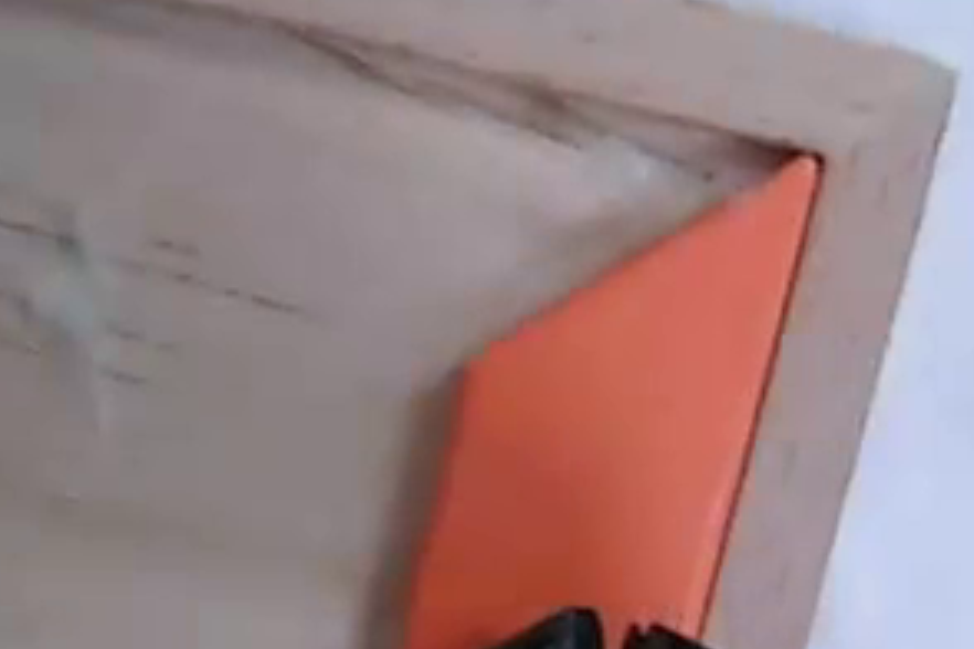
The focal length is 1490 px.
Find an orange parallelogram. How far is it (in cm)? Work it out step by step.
Position in the image: (611, 418)
Edge pixels: (457, 395), (742, 469)
Apparent span = sqrt((742 - 457)^2 + (469 - 395)^2) = 294 px
Actual span: about 2.4 cm
Depth = focal length * actual span / apparent span = 1490 * 2.4 / 294 = 12.2 cm
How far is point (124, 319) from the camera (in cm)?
12.3
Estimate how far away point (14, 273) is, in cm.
12.2
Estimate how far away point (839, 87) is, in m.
0.119
